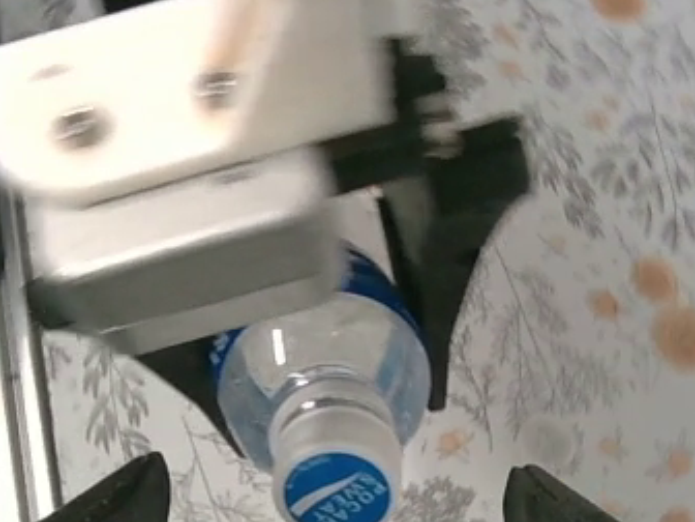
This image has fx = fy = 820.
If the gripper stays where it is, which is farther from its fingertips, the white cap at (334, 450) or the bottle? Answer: bottle
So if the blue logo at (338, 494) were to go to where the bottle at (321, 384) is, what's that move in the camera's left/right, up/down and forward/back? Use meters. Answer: left by 0.004, then up by 0.025, then forward by 0.017
